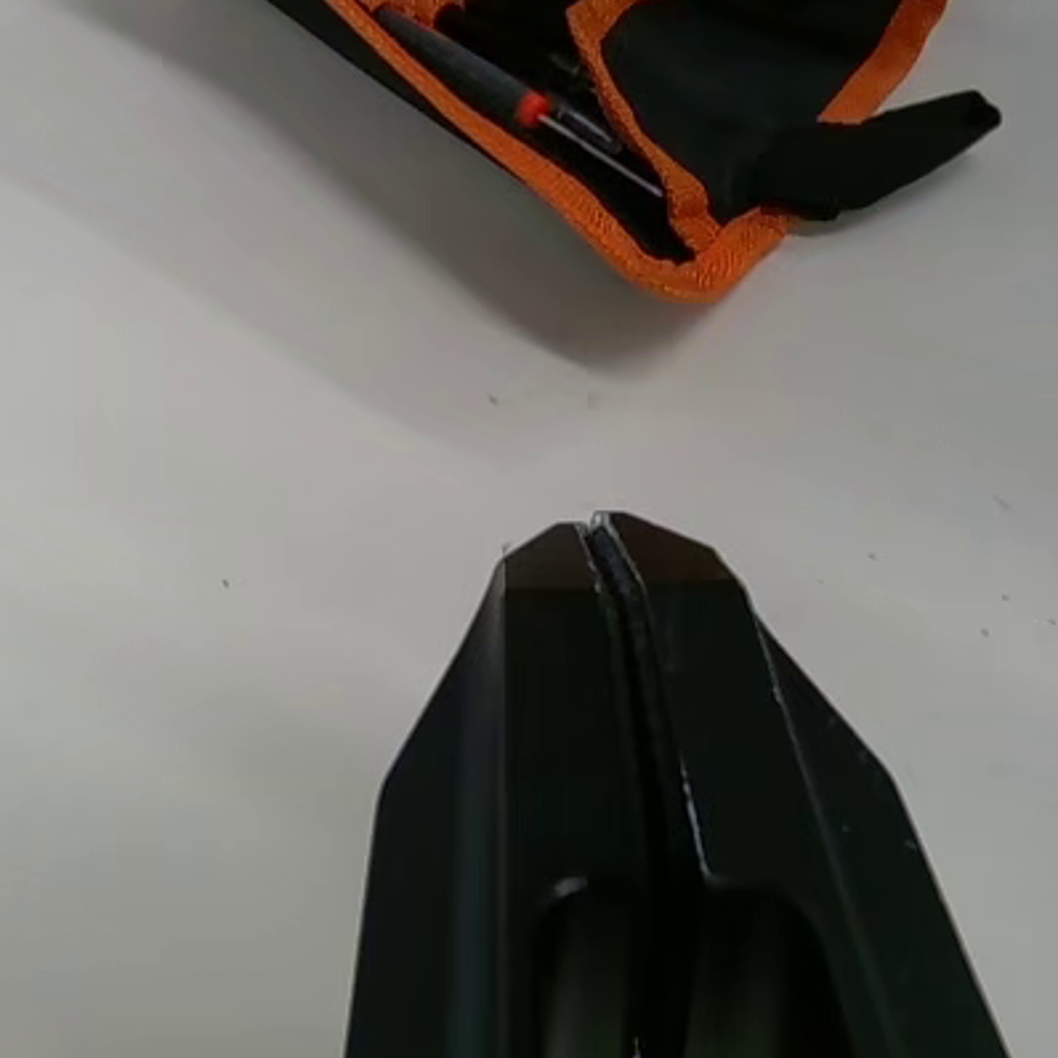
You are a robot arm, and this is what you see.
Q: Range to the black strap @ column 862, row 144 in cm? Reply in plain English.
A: Looking through the camera, the black strap @ column 862, row 144 is about 21.4 cm away.
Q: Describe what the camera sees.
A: A black gripper with its two jaws close together reaches up from the bottom of the view over a plain, pale surface. At the top is part of a dark fabric case with orange edging, holding a few slim tools. Small dark specks are scattered on the surface.
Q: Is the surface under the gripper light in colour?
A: Yes, it's a pale grey or white.
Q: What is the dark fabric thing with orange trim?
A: A pouch or case holding tools.
